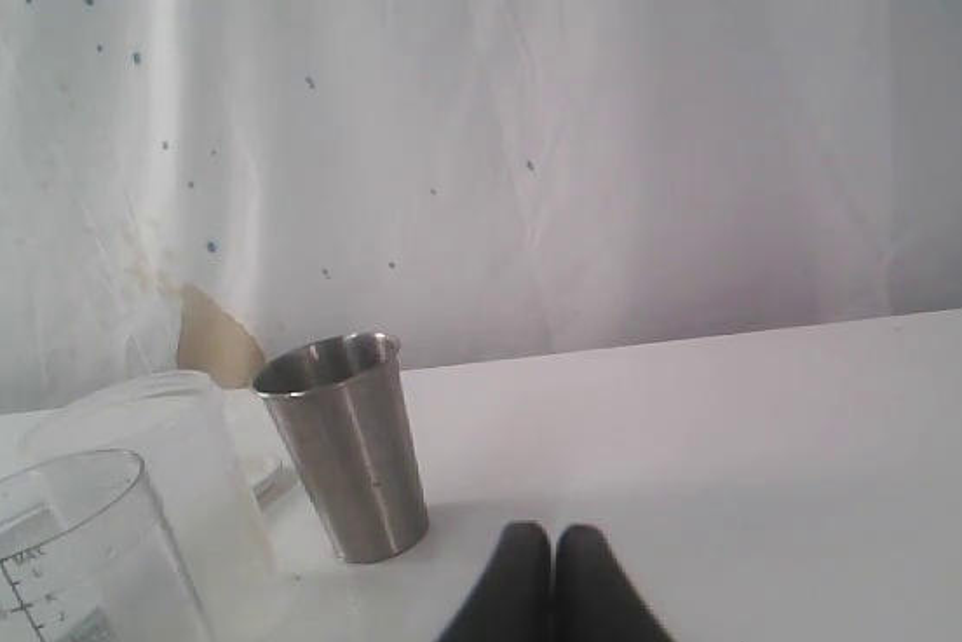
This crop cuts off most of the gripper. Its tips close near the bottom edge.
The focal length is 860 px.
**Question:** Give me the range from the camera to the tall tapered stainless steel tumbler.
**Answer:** 0.464 m

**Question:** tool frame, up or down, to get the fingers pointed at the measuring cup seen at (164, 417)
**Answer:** down

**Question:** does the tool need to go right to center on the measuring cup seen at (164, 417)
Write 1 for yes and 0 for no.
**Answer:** 0

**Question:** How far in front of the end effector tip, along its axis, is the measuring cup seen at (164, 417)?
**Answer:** 0.306 m

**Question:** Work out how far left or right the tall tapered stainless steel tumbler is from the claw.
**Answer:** left by 0.111 m

